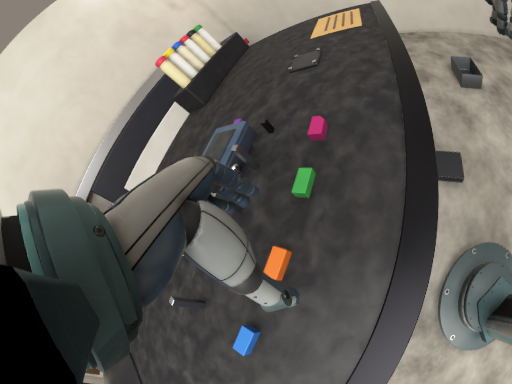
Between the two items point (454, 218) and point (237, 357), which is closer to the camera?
point (237, 357)

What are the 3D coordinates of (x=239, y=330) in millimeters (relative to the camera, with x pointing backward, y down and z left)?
(-308, 269, 32)

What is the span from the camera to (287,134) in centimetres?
47.5

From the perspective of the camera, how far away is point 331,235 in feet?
0.979

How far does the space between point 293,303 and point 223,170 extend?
0.113 metres

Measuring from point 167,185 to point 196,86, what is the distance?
109.2 cm

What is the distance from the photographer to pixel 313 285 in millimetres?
277

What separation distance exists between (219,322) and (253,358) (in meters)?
0.111

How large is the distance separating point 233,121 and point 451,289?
49.11 inches

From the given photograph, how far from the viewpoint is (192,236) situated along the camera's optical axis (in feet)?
0.257

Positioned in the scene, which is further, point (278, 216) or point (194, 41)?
point (194, 41)

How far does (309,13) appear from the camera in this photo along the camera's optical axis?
167.7cm

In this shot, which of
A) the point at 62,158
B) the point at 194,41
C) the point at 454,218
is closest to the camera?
the point at 454,218

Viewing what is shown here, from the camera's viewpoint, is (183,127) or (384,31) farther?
(183,127)

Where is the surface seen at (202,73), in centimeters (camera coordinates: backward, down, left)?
(-95.9, -69.5, 31.4)

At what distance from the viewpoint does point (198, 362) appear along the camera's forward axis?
314mm

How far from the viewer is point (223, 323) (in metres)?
0.335

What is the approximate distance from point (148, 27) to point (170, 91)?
1118 mm

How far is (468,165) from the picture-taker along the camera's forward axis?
638 mm

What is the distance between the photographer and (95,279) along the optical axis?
0.031 m

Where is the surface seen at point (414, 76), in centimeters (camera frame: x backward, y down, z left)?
(-29.4, -27.7, -38.1)

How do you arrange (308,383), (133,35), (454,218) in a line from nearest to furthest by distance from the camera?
(308,383) → (454,218) → (133,35)

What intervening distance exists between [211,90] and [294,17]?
2.055 m
